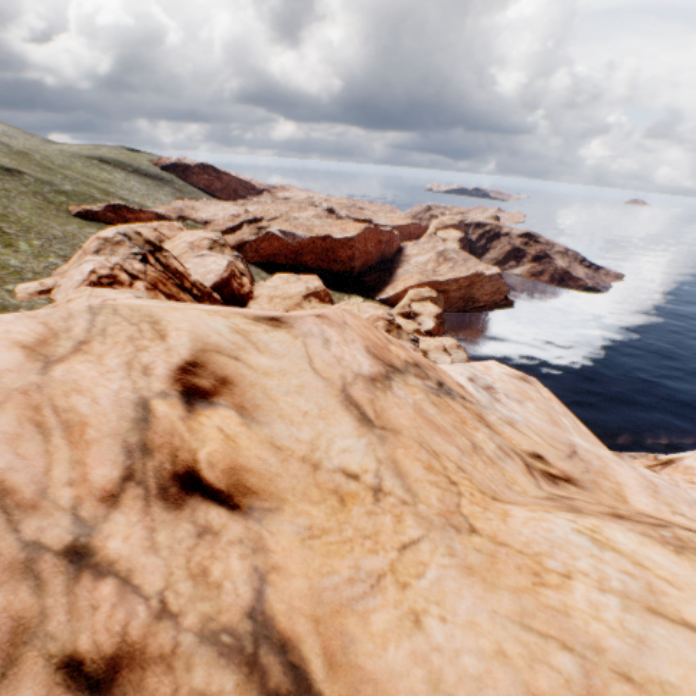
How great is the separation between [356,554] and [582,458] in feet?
26.9

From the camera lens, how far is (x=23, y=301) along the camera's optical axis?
36.7m

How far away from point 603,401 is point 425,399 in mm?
59734

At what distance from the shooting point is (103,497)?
396 cm

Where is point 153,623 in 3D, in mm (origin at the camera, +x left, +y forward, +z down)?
(1426, 3112, 2020)

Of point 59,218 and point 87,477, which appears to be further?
point 59,218

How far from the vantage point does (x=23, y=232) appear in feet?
163

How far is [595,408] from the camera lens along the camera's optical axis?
57.9m

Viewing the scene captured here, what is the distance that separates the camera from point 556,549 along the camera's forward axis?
5650 mm

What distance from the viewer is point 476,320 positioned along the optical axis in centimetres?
8227

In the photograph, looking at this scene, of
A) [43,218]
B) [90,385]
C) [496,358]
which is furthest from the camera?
[496,358]

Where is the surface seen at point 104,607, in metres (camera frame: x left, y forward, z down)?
(1.78, 3.08, 1.90)

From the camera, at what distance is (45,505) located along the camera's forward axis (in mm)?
3660

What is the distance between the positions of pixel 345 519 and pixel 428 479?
1690 mm

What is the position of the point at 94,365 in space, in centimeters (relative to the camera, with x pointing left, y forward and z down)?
(304, 526, 22)

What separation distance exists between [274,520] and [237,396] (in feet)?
6.29

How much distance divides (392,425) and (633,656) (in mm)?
3662

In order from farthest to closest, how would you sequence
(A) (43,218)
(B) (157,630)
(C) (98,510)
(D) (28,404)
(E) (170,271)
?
(A) (43,218)
(E) (170,271)
(D) (28,404)
(C) (98,510)
(B) (157,630)

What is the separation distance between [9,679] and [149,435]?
8.05 feet

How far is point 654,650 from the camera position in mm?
4480

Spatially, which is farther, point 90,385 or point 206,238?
point 206,238

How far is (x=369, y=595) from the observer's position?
4.11 metres
